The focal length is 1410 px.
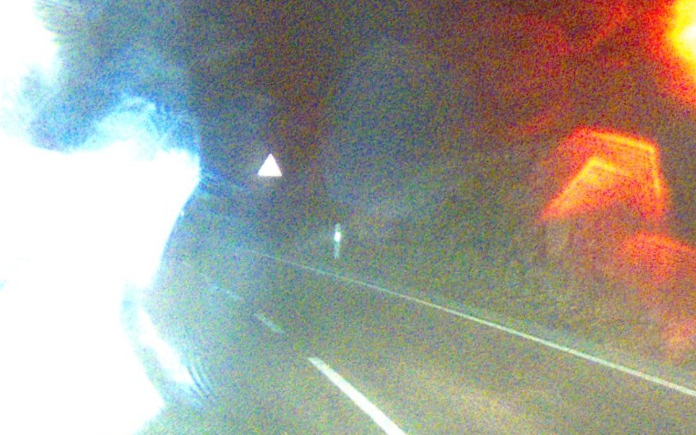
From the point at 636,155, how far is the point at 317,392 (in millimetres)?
8250

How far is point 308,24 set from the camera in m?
49.9

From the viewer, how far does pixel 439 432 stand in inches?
386

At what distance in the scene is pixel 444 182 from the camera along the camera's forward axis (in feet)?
94.0

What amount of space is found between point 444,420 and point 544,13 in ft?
84.8

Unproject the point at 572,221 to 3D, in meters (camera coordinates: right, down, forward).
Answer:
(3.25, 0.06, 20.93)

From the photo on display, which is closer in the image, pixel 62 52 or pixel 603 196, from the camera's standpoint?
pixel 603 196

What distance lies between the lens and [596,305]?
19.2 meters

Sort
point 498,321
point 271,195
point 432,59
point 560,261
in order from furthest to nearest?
1. point 271,195
2. point 432,59
3. point 560,261
4. point 498,321

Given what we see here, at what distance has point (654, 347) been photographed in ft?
49.6

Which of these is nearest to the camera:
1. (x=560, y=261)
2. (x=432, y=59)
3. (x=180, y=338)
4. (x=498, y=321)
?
(x=180, y=338)

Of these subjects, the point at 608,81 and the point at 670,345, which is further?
the point at 608,81

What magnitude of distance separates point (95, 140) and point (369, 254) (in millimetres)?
7175

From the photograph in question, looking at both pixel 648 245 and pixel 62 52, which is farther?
pixel 62 52

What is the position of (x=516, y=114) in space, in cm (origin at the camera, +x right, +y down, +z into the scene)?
(434, -255, 3717)

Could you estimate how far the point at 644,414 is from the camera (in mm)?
11311

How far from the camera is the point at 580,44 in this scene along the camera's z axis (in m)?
32.0

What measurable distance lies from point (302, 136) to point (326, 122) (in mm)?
8555

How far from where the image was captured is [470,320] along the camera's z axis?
19.7m

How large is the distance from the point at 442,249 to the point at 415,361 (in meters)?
13.9

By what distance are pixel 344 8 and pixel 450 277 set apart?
36.9 m

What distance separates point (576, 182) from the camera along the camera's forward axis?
69.8 ft

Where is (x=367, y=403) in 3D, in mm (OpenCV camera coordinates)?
(154, 1425, 11442)
